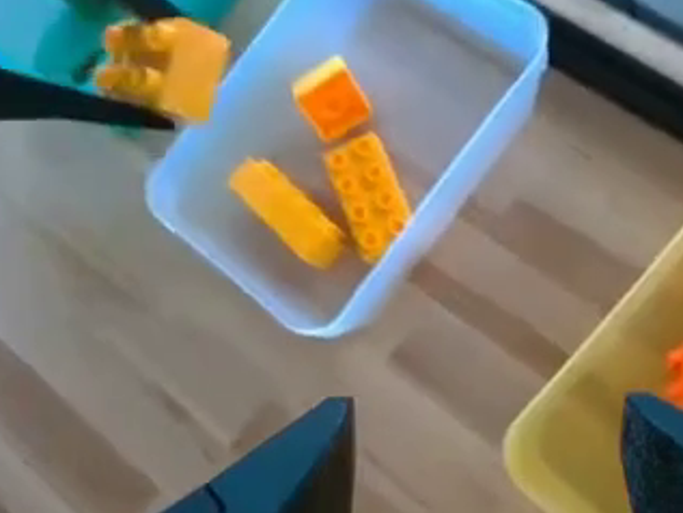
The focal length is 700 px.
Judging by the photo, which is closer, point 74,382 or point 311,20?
point 311,20

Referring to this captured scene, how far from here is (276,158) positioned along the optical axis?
1.391ft

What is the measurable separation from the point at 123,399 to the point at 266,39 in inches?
8.62

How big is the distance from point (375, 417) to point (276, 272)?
0.331 feet

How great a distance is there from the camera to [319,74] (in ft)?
1.262

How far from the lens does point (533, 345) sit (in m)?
0.354

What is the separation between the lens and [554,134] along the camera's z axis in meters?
0.375

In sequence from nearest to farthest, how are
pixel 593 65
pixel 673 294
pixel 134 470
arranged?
pixel 673 294
pixel 593 65
pixel 134 470

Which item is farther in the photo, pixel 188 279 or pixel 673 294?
pixel 188 279

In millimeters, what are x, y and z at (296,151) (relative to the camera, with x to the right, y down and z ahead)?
(-25, -60, 421)

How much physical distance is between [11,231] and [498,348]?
317mm

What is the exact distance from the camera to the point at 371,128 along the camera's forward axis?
40.8cm

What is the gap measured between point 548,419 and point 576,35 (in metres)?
0.207

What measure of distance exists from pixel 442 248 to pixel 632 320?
0.351 ft

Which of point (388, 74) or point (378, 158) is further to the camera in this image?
point (388, 74)

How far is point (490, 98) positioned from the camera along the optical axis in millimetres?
389

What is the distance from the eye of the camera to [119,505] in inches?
16.02

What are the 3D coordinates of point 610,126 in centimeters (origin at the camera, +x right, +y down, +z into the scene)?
(14.5, -7.0, 36.6)

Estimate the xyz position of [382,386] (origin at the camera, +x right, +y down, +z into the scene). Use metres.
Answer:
(0.023, 0.070, 0.375)

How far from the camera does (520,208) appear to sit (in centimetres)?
37.2

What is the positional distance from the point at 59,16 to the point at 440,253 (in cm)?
30.7

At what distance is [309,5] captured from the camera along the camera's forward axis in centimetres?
37.9

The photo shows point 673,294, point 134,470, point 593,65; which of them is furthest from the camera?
point 134,470
